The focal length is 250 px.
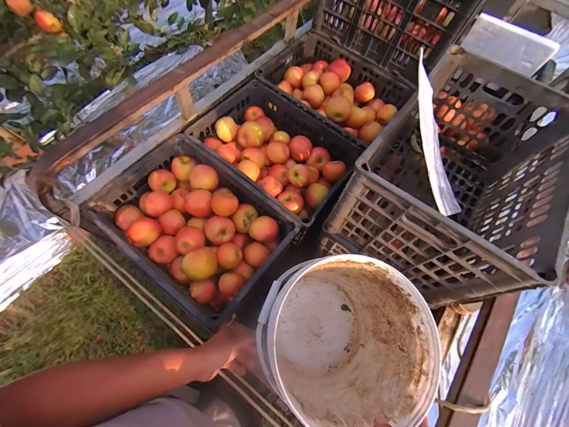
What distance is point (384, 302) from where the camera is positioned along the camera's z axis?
0.487 m

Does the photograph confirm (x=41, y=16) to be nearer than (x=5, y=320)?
Yes

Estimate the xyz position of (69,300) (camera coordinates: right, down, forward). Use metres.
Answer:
(-1.106, 0.450, 1.277)

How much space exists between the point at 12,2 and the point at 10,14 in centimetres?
10.2

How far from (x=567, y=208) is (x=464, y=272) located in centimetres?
19.0

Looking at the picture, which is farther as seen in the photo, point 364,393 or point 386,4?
point 386,4

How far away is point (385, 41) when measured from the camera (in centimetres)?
88.9

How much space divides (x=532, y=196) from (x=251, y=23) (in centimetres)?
88.5

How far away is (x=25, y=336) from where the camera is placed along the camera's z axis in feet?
3.852

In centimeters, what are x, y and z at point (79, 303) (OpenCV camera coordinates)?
(-105.4, 46.4, 127.2)

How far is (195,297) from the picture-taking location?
0.651 m

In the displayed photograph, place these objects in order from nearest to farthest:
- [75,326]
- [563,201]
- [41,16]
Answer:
1. [563,201]
2. [41,16]
3. [75,326]

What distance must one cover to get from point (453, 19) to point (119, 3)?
1268mm

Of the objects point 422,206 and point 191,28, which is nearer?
point 422,206

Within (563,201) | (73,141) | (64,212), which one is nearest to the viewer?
(563,201)

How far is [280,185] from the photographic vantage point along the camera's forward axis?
30.08 inches

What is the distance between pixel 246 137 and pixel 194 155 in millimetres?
180

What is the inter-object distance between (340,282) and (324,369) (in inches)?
7.93

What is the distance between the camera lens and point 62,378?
344 mm

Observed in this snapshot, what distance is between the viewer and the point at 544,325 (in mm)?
1234

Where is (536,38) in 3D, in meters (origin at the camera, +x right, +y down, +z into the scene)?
(0.931, -0.646, 0.916)

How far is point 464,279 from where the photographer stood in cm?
47.2

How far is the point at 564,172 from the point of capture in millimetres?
484
